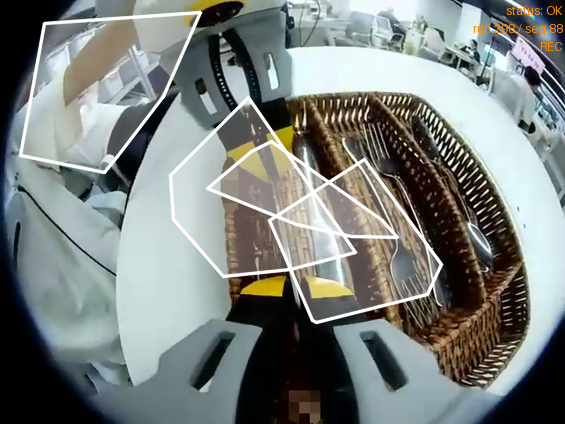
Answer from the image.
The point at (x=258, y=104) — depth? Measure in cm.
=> 11.2 cm
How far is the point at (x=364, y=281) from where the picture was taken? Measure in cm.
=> 11.3 cm
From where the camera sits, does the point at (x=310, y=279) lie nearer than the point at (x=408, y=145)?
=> yes
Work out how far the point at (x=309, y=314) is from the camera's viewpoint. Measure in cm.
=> 6.9 cm
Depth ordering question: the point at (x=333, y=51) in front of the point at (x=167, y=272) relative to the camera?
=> no
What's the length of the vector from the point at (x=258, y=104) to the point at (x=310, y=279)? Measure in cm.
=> 11.7 cm
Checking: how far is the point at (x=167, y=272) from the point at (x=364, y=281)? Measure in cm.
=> 17.8 cm
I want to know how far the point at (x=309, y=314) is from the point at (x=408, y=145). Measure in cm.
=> 16.8 cm
